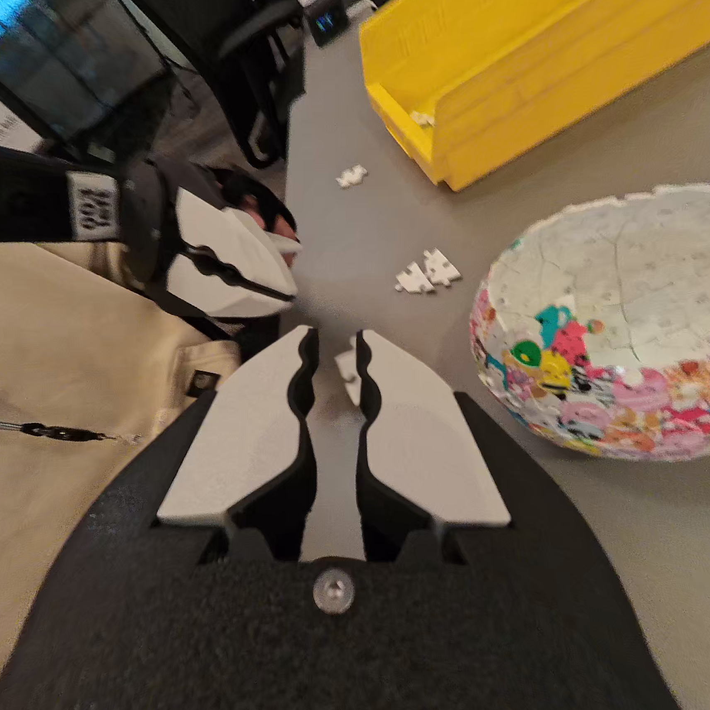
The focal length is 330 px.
Quick check: how far is pixel (160, 466) from the half-built ball at (612, 350), in inches?
Answer: 5.8 in.
What is the depth value of the half-built ball at (612, 350), in inches?
Answer: 4.9 in.
What's the distance from my viewpoint to pixel (342, 353), in inches?
Answer: 12.5 in.
how far past pixel (160, 466) is pixel (681, 14), depth-wise
In inches, please.
Answer: 8.3 in.
please estimate depth for pixel (557, 520)
In inches, please.
Answer: 2.5 in.
need distance pixel (295, 79) to pixel (123, 417)
In inches, please.
Answer: 49.7 in.
Along the viewing direction, how far away is pixel (646, 5), in inches?
Answer: 10.3 in.
